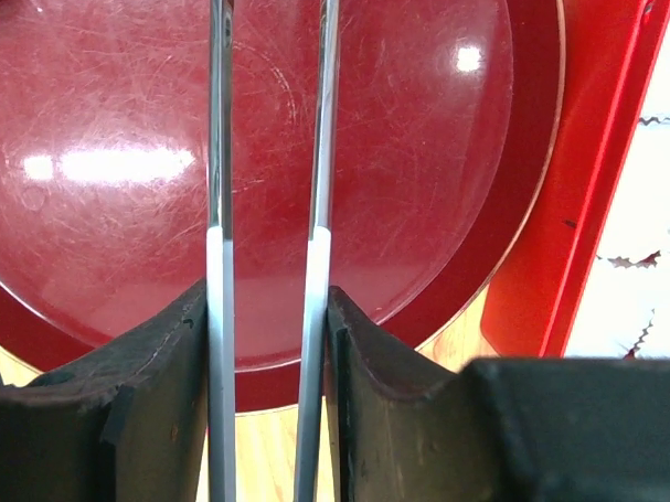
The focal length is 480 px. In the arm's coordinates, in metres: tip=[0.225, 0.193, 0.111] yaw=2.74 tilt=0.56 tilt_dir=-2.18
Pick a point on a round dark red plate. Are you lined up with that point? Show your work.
Round dark red plate: pixel (21, 107)
Going straight down, the gripper lands at: (254, 210)
Gap right in the picture ≈ -0.103 m
Gap up in the picture ≈ 0.052 m
Picture right, in the arm's axes = (cos(yaw), sin(yaw)) = (cos(2.74), sin(2.74)) = (-0.920, 0.391)
Picture up, in the arm's axes = (-sin(yaw), cos(yaw)) = (-0.391, -0.920)
Move = gap right × picture right + gap up × picture up = -0.103 × (-0.920, 0.391) + 0.052 × (-0.391, -0.920) = (0.074, -0.088) m
New position = tip + move = (0.225, 0.193) + (0.074, -0.088) = (0.299, 0.105) m
Length of the move = √(0.074² + (-0.088)²) = 0.115 m
Lined up (within 0.02 m)? 0.115 ≥ 0.02, so no
